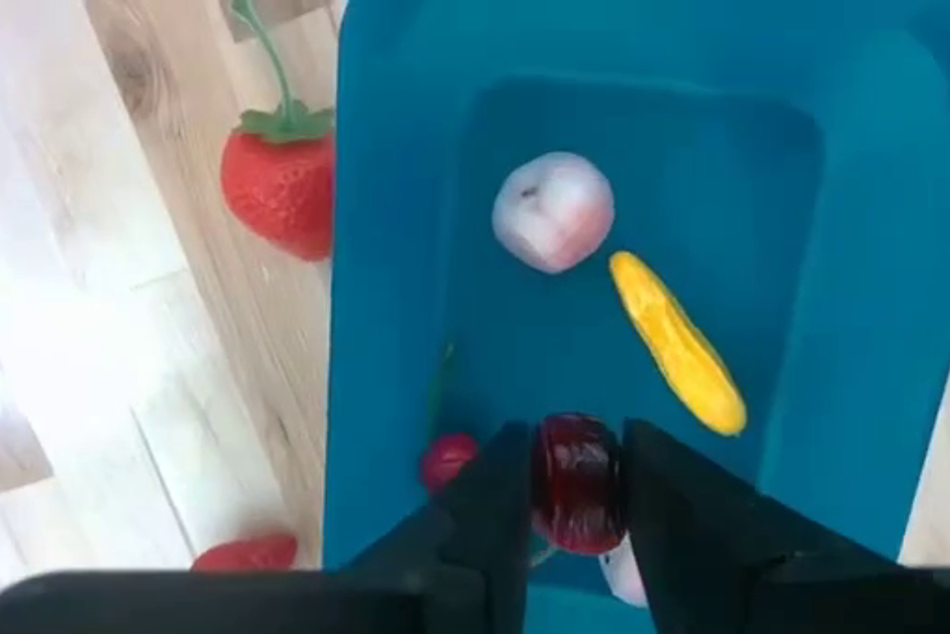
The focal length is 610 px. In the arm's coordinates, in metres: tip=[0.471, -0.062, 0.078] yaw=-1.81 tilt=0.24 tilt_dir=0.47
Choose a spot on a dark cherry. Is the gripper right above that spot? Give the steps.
Dark cherry: at (577, 491)
Spot straight below the gripper: (576, 441)
Gap right in the image ≈ 0.001 m
Gap up in the image ≈ -0.005 m
Image right, in the arm's axes = (cos(yaw), sin(yaw)) = (cos(-1.81), sin(-1.81)) = (-0.237, -0.972)
Image up, in the arm's axes = (-sin(yaw), cos(yaw)) = (0.972, -0.237)
Move = gap right * image right + gap up * image up = 0.001 * (-0.237, -0.972) + (-0.005) * (0.972, -0.237) = (-0.005, 0.000) m
Target = tip + move = (0.471, -0.062) + (-0.005, 0.000) = (0.466, -0.062) m
Length of the move = sqrt((-0.005)^2 + 0.000^2) = 0.005 m
Lined up (within 0.02 m)? 0.005 < 0.02, so yes
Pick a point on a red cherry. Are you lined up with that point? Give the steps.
Red cherry: at (452, 449)
Spot straight below the gripper: (576, 441)
Gap right in the image ≈ -0.042 m
Gap up in the image ≈ -0.030 m
Image right, in the arm's axes = (cos(yaw), sin(yaw)) = (cos(-1.81), sin(-1.81)) = (-0.237, -0.972)
Image up, in the arm's axes = (-sin(yaw), cos(yaw)) = (0.972, -0.237)
Move = gap right * image right + gap up * image up = -0.042 * (-0.237, -0.972) + (-0.030) * (0.972, -0.237) = (-0.019, 0.048) m
Target = tip + move = (0.471, -0.062) + (-0.019, 0.048) = (0.452, -0.014) m
Length of the move = sqrt((-0.019)^2 + 0.048^2) = 0.052 m
Lined up (within 0.02 m)? 0.052 >= 0.02, so no
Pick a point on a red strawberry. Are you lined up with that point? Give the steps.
Red strawberry: at (263, 554)
Spot straight below the gripper: (576, 441)
Gap right in the image ≈ -0.110 m
Gap up in the image ≈ -0.073 m
Image right, in the arm's axes = (cos(yaw), sin(yaw)) = (cos(-1.81), sin(-1.81)) = (-0.237, -0.972)
Image up, in the arm's axes = (-sin(yaw), cos(yaw)) = (0.972, -0.237)
Move = gap right * image right + gap up * image up = -0.110 * (-0.237, -0.972) + (-0.073) * (0.972, -0.237) = (-0.045, 0.124) m
Target = tip + move = (0.471, -0.062) + (-0.045, 0.124) = (0.426, 0.062) m
Length of the move = sqrt((-0.045)^2 + 0.124^2) = 0.132 m
Lined up (within 0.02 m)? 0.132 >= 0.02, so no
